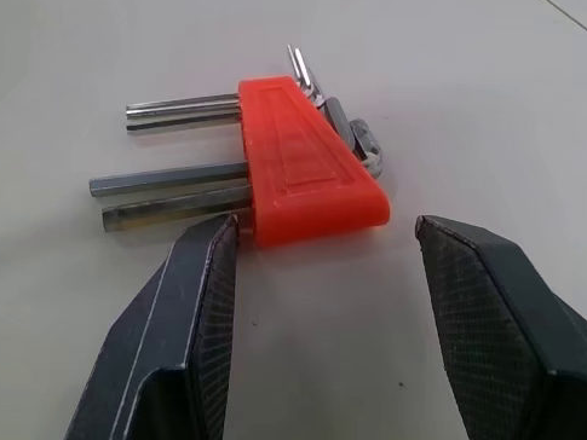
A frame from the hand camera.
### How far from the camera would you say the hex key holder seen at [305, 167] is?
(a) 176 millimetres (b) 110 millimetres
(b) 110 millimetres

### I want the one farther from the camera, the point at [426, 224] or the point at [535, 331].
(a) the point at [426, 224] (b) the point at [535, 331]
(a) the point at [426, 224]

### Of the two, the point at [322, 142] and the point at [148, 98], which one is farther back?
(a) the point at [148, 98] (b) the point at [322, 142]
(a) the point at [148, 98]

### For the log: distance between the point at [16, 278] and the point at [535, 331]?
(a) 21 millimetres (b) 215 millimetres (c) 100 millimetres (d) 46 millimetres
(c) 100 millimetres

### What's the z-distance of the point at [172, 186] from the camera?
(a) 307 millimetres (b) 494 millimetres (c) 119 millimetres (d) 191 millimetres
(c) 119 millimetres

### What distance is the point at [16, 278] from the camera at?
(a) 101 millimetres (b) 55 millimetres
(a) 101 millimetres

